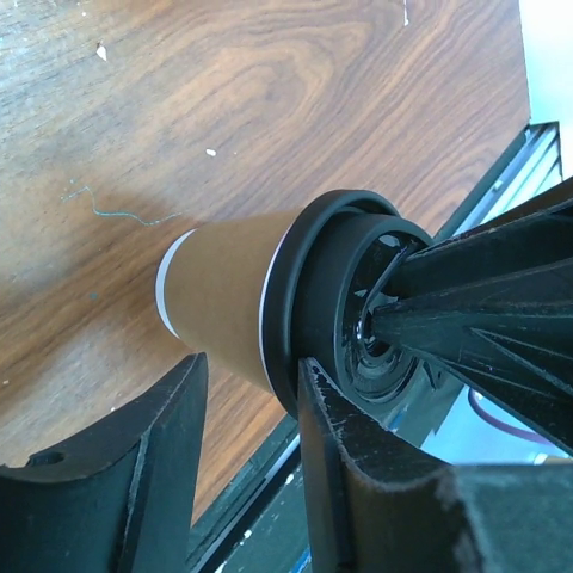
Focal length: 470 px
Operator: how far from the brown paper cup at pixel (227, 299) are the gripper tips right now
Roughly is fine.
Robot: 0.03 m from the fingertips.
